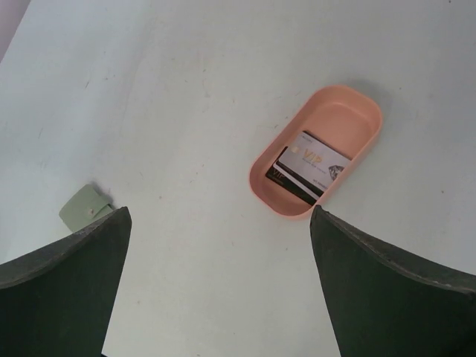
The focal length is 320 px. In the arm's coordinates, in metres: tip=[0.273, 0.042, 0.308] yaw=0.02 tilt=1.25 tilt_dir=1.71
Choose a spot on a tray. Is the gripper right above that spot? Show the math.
Tray: at (351, 93)
Going straight down, the gripper lands at: (299, 263)
Offset right in the picture ≈ 0.088 m
Offset up in the picture ≈ 0.212 m
Picture right, in the arm's axes = (cos(yaw), sin(yaw)) = (cos(0.02), sin(0.02)) = (1.000, 0.020)
Picture up, in the arm's axes = (-sin(yaw), cos(yaw)) = (-0.020, 1.000)
Move = offset right · picture right + offset up · picture up = 0.088 · (1.000, 0.020) + 0.212 · (-0.020, 1.000) = (0.084, 0.214) m
New position = tip + move = (0.273, 0.042) + (0.084, 0.214) = (0.357, 0.256) m
Length of the move = √(0.084² + 0.214²) = 0.230 m
Lined up (within 0.02 m)? 0.230 ≥ 0.02, so no
